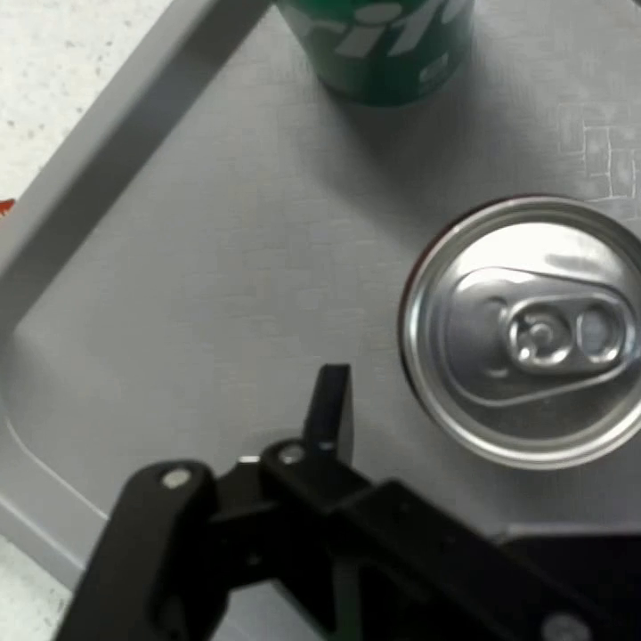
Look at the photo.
### Would taping a card over the left half of the image leave the tray near column 187, row 272 mostly uncovered?
no

### Would you be wrong to say the tray near column 187, row 272 is in neither the centre nor the left of the picture?
yes

